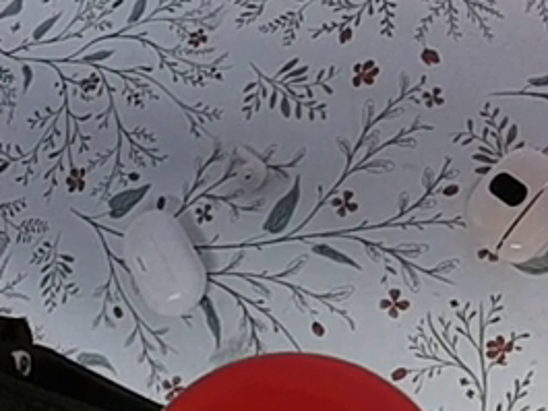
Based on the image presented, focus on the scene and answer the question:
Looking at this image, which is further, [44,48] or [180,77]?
[44,48]

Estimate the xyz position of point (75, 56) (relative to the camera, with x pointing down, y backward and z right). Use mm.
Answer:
(-110, -512, -151)

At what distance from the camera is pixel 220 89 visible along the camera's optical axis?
0.441 m

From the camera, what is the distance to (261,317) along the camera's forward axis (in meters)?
0.377

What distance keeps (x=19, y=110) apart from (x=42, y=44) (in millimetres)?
59

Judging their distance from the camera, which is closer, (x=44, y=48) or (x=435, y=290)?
(x=435, y=290)

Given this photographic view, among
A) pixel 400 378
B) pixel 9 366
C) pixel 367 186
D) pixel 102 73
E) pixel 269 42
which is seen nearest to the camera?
pixel 9 366

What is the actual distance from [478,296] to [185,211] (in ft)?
0.593

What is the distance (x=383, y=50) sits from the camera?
0.400 meters

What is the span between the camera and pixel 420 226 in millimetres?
356

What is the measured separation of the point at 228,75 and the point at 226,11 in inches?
2.07

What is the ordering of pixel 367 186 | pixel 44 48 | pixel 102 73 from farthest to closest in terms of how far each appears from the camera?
pixel 44 48, pixel 102 73, pixel 367 186

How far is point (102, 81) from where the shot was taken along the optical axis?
0.491m

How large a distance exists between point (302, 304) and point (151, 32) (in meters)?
0.234

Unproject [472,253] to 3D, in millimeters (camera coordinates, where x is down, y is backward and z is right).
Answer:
(24, -339, 98)

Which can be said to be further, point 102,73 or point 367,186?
point 102,73

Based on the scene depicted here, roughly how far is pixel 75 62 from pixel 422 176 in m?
0.285

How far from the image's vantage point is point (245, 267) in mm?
391

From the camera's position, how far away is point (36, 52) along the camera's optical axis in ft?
1.760

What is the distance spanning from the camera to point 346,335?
1.158 ft

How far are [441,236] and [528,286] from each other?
2.04 inches

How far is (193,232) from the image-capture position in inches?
16.26

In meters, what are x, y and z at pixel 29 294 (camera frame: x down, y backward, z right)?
(0.061, -0.453, -0.163)
